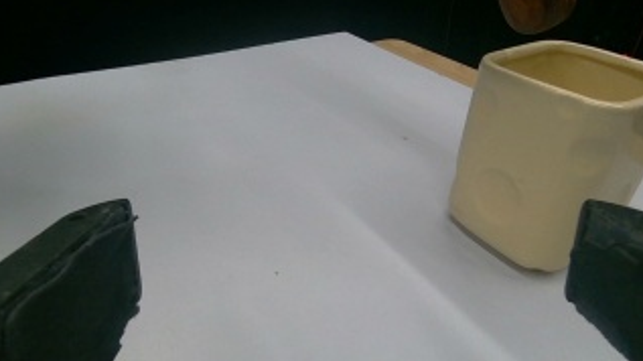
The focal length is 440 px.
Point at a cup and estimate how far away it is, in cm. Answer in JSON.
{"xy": [575, 104], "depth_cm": 19.7}
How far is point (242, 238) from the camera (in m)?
0.28
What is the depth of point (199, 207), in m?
0.30
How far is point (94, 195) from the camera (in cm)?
31.1
